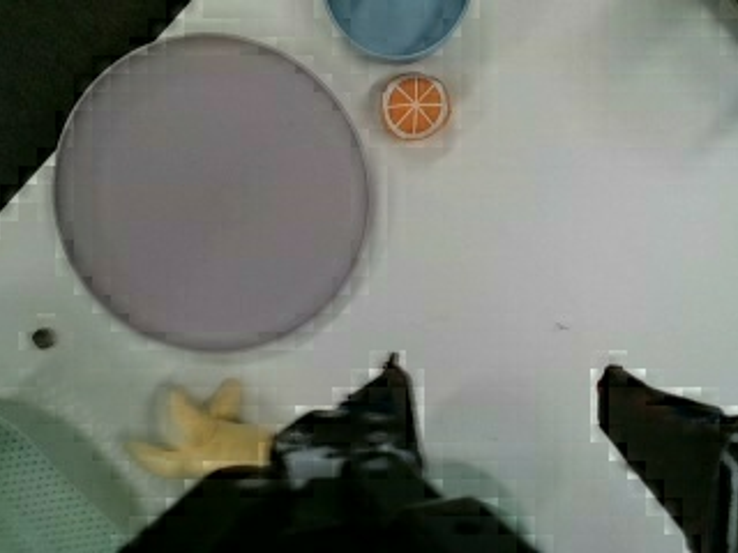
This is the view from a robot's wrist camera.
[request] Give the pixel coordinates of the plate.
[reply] (211, 190)
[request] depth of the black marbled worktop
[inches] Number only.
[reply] Not in this picture.
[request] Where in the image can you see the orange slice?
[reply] (413, 107)
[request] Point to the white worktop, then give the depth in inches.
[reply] (610, 220), 19.8 in
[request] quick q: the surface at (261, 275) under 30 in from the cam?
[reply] Yes.
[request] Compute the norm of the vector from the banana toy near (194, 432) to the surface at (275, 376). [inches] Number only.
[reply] 2.5
